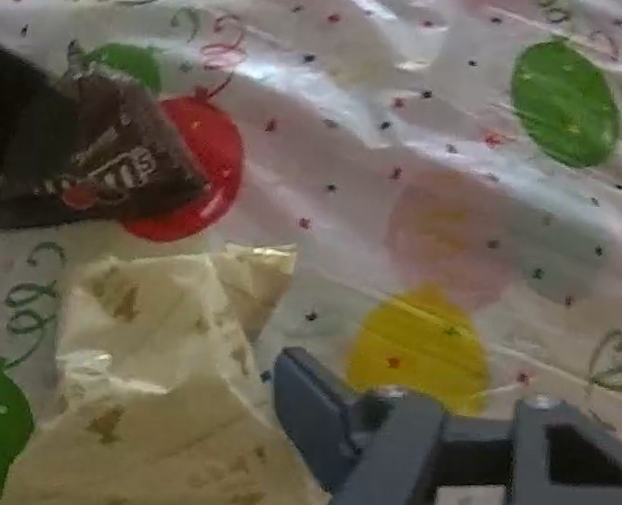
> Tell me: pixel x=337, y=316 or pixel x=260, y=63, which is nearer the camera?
pixel x=337, y=316
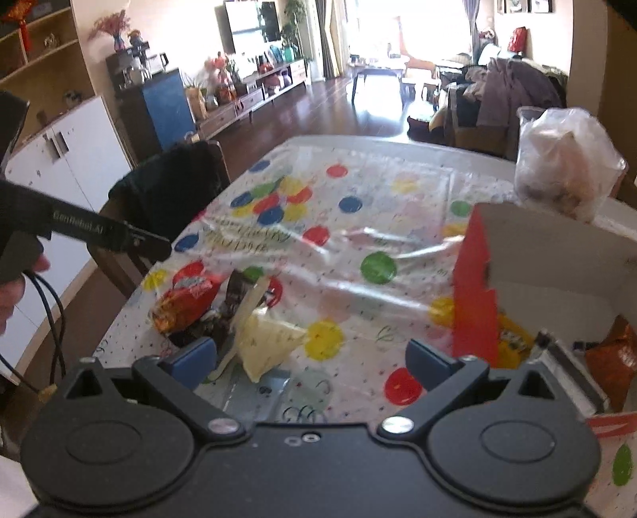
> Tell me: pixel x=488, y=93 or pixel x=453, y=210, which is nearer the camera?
pixel x=453, y=210
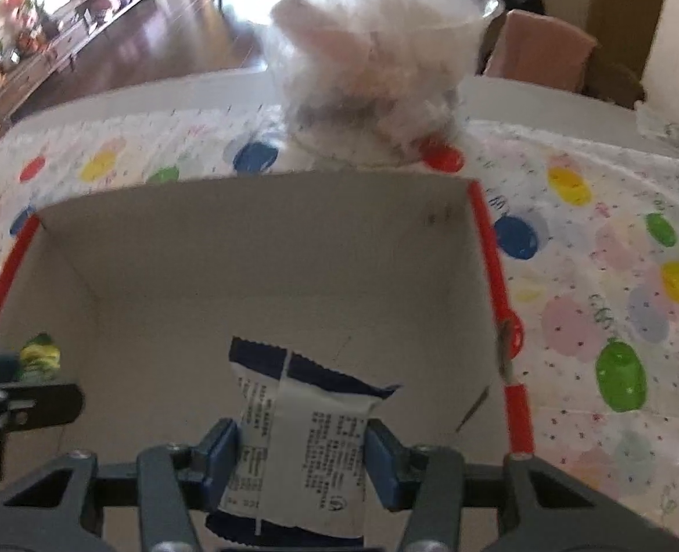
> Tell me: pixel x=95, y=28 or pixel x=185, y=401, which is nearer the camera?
pixel x=185, y=401
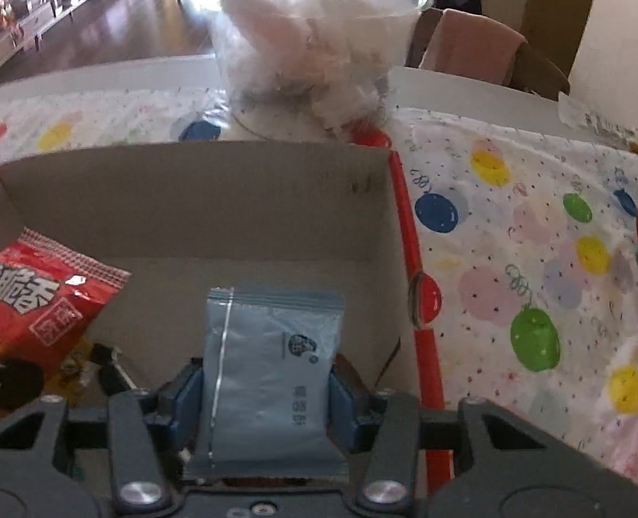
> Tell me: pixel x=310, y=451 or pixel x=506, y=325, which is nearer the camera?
pixel x=310, y=451
